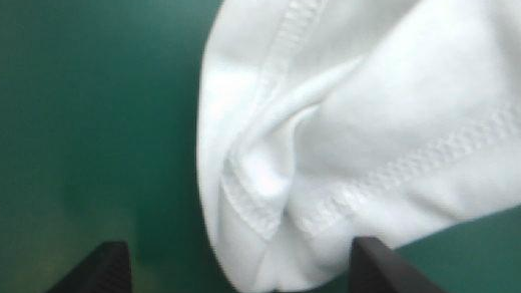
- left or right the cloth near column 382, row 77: right
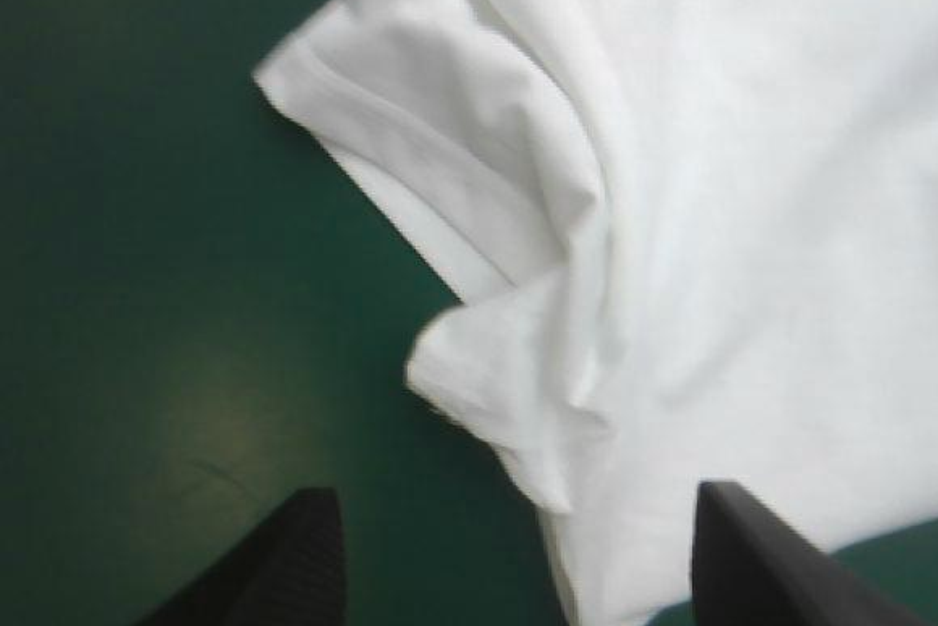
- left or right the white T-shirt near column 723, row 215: right
